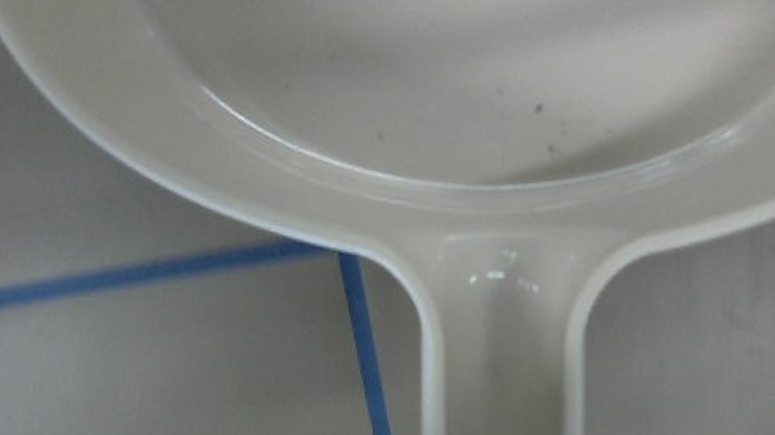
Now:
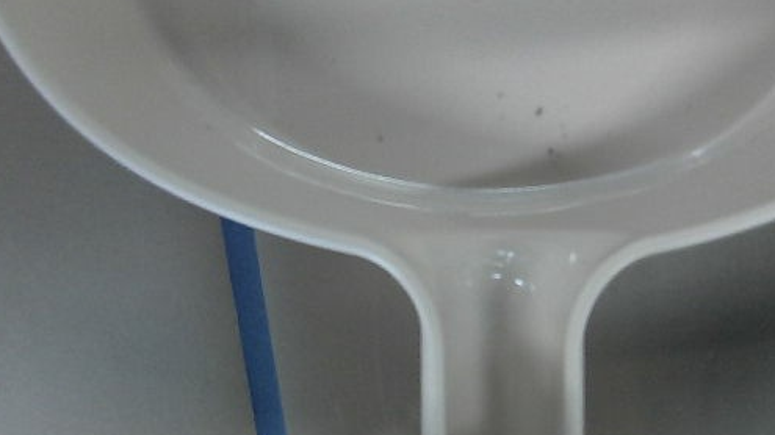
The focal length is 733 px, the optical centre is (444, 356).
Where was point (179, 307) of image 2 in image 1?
out of view
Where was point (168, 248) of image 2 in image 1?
out of view
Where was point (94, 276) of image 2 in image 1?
out of view
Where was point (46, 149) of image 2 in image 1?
out of view
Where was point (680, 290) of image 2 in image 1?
out of view
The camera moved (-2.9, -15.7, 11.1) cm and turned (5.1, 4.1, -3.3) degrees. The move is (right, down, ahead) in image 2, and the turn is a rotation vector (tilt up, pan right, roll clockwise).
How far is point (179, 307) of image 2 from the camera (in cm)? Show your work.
Match in image 1: out of view, so can't triangulate
Depth by eye ≈ 23.8 cm
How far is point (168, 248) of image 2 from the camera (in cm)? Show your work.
Match in image 1: out of view, so can't triangulate
Depth by eye ≈ 23.4 cm
